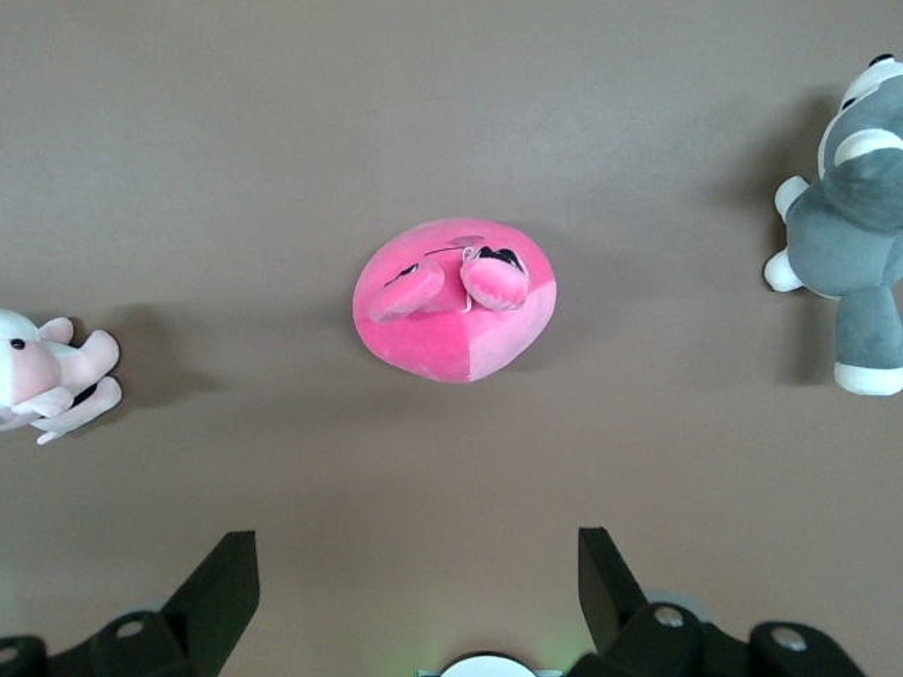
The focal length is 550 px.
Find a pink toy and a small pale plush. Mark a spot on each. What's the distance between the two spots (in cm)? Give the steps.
Pink toy: at (456, 295), depth ≈ 42.4 cm
Small pale plush: at (45, 373), depth ≈ 51.0 cm
Offset across the image ≈ 39.2 cm
Depth offset = 51.0 − 42.4 = 8.6 cm
Distance = √(offset across the image² + depth offset²) = √(39.2² + 8.6²) = 40.1 cm
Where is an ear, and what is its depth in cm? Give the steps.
Location: (418, 282)
Edges: (368, 314), (441, 272)
Size in the image = √((441 − 368)² + (314 − 272)²) = 84 px
Real size ≈ 6.2 cm
Depth = focal length × real size ÷ size in the image = 550 × 6.2 ÷ 84 = 40.6 cm
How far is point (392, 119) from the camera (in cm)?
54.5
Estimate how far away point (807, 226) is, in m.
0.488
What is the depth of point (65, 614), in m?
0.698
